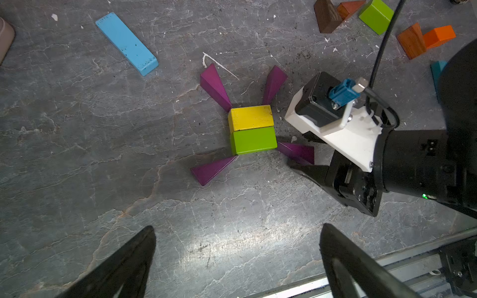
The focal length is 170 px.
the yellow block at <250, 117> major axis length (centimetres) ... 6
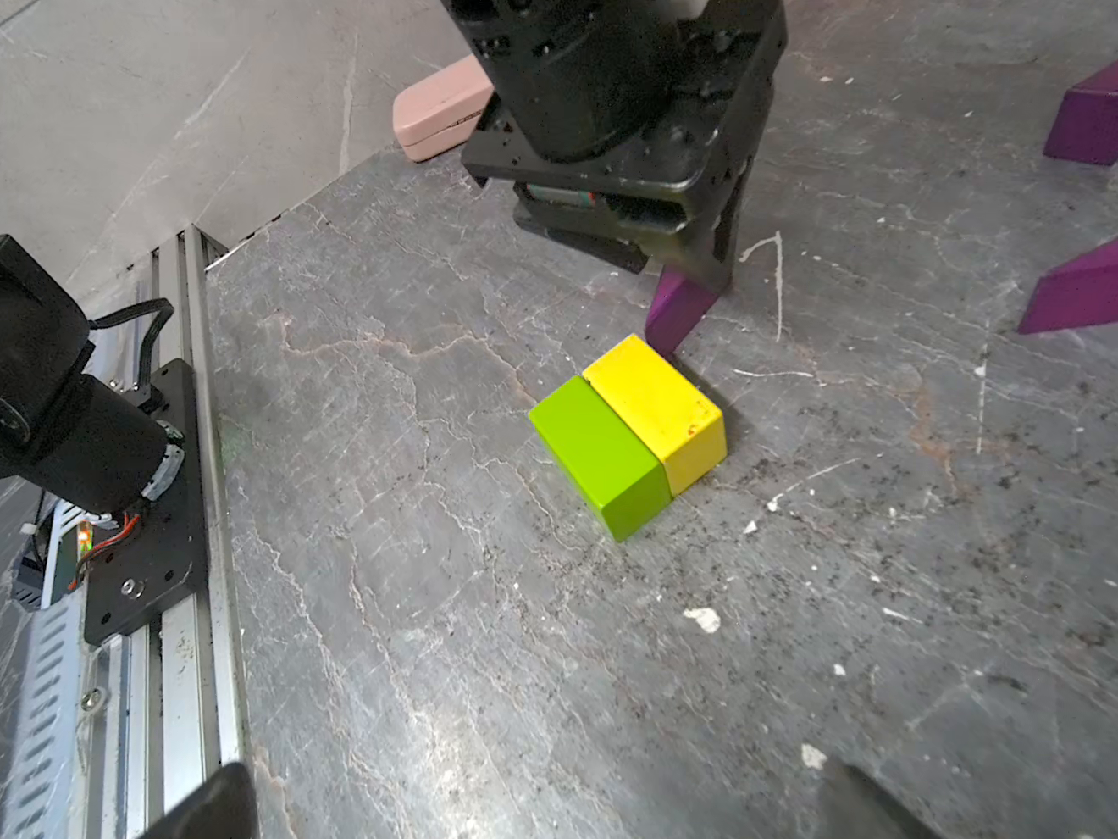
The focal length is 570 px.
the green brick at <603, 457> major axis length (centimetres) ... 7
